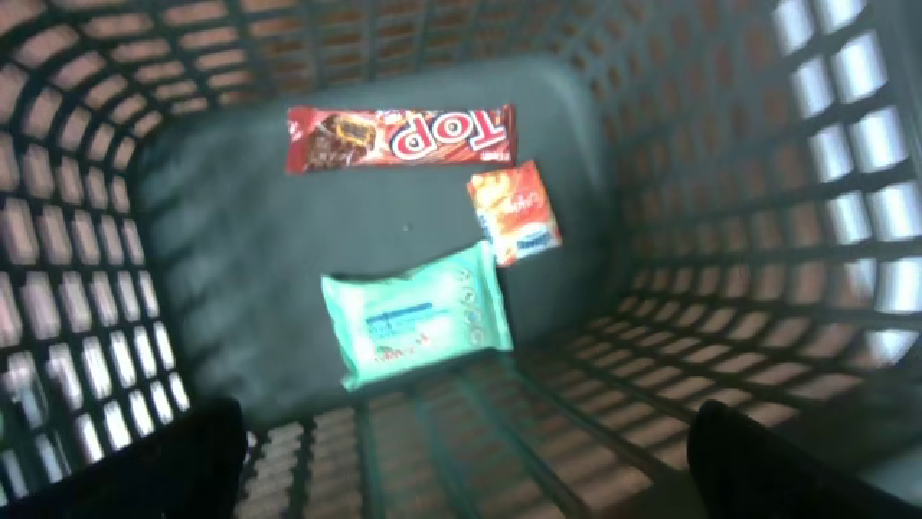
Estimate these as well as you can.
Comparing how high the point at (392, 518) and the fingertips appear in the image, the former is lower.
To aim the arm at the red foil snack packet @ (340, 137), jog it 9 centimetres to the left and 0 centimetres up.
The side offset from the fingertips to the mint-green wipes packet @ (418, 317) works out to 3 centimetres to the left.
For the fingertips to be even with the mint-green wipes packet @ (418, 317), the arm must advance 22 centimetres.
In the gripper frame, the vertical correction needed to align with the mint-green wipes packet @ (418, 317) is 12 centimetres down.
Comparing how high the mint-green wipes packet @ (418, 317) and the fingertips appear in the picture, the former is higher.
